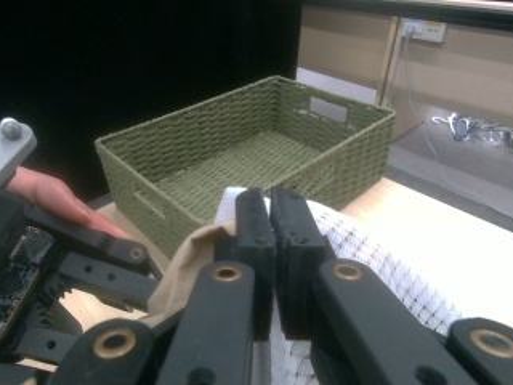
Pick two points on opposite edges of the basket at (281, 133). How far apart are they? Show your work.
True size ≈ 43.2 cm
Edges: (114, 198), (393, 117)
Size in pixels = √((393 − 114)² + (198 − 117)²) = 291 px
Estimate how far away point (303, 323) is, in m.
0.080
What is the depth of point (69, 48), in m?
0.660
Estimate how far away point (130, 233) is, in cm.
50.8
